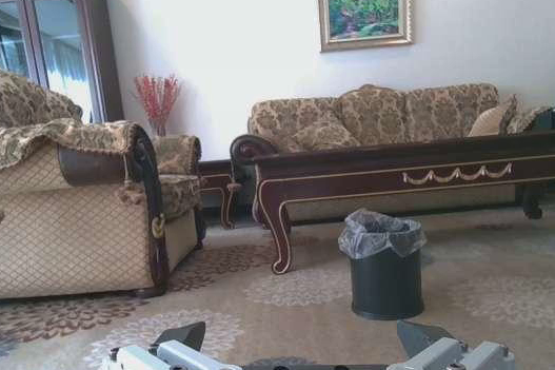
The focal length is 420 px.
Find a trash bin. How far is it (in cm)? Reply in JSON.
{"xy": [382, 245], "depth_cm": 117.6}
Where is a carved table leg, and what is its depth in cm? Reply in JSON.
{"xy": [535, 196], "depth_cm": 249.0}
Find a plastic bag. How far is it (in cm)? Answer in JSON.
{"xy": [361, 233], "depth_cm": 122.2}
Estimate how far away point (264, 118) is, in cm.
342.1
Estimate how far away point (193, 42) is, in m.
3.614
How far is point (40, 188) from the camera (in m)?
1.449
